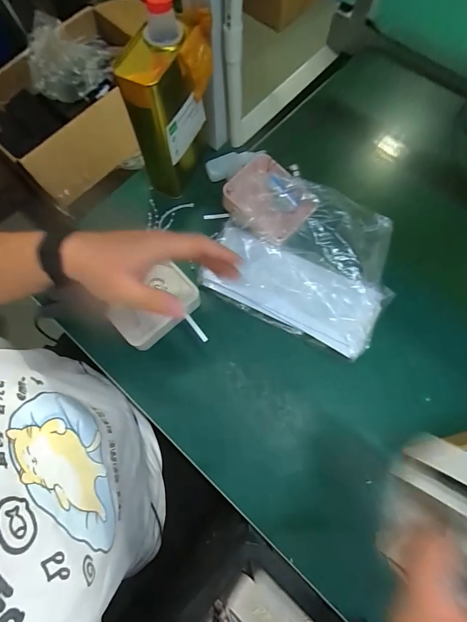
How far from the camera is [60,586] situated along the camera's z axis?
229 mm

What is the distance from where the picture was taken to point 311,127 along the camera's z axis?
87.3 centimetres

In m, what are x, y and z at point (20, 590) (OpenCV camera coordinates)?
(-0.148, 0.194, 0.203)

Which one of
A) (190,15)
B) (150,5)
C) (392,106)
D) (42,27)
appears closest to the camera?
(150,5)

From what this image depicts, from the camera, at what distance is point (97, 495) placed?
0.330 meters

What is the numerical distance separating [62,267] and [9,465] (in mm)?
188

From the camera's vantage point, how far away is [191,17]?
40.0cm

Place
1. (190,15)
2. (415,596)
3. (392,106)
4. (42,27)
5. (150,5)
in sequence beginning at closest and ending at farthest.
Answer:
(415,596) < (150,5) < (190,15) < (392,106) < (42,27)

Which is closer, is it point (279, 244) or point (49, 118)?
point (279, 244)

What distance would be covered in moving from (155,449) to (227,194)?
43.5 cm

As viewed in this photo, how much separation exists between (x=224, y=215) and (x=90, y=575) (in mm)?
501

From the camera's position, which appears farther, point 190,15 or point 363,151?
point 363,151

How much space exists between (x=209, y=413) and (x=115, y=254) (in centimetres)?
27.8

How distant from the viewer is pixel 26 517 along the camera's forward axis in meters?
0.233

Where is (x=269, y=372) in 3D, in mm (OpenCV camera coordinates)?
(51, 93, 468)

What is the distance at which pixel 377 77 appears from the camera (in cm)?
69.8

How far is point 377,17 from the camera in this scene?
705mm

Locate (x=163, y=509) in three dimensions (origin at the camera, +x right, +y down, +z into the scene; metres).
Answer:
(-0.117, 0.332, 0.505)

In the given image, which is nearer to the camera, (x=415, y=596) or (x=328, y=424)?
(x=415, y=596)

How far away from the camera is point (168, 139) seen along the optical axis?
17.84 inches

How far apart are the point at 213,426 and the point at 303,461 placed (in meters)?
0.139

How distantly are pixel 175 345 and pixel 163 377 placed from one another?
0.173ft

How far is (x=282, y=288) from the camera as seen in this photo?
0.475 metres
